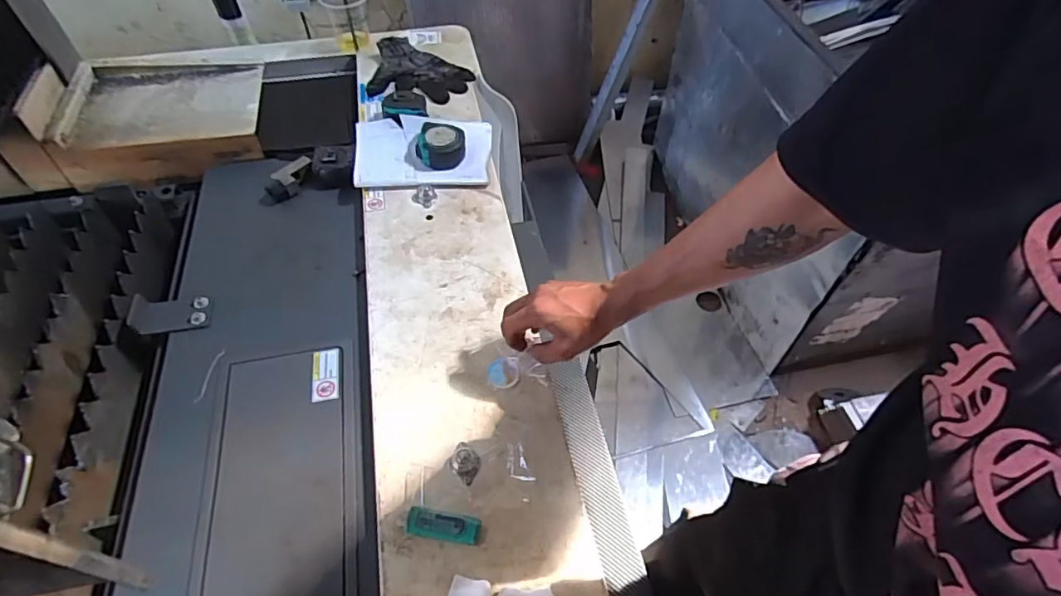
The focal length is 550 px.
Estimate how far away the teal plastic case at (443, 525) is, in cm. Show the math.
Opposite edges: (406, 519), (481, 532)
Actual size ≈ 7.4 cm
Apparent size = √((481 − 406)² + (532 − 519)²) = 76 px
Distance from the camera = focal length × actual size / apparent size = 550 × 7.4 / 76 = 53.6 cm
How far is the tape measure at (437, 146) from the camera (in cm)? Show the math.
Opposite edges: (415, 147), (466, 147)
Actual size ≈ 8.0 cm
Apparent size = 466 − 415 = 51 px
Distance from the camera = focal length × actual size / apparent size = 550 × 8.0 / 51 = 86.3 cm
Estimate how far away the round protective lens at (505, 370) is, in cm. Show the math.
Opposite edges: (486, 372), (520, 372)
Actual size ≈ 4.0 cm
Apparent size = 520 − 486 = 34 px
Distance from the camera = focal length × actual size / apparent size = 550 × 4.0 / 34 = 64.7 cm
